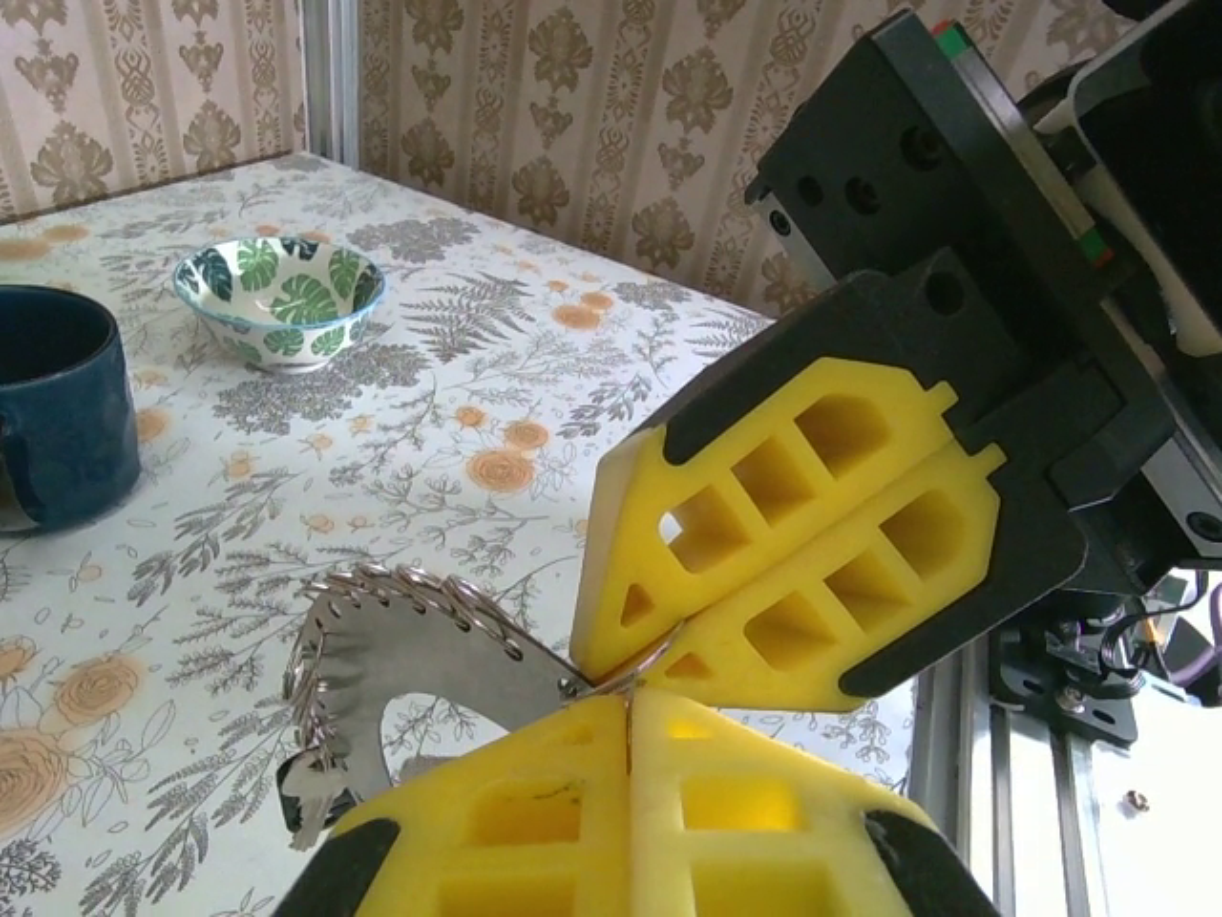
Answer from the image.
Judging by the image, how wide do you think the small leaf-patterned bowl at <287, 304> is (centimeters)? 11.3 cm
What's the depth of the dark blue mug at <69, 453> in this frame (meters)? 0.321 m
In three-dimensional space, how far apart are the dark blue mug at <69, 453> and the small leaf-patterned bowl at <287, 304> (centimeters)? 21.6 cm
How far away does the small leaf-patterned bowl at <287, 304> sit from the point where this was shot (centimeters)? 51.0 cm
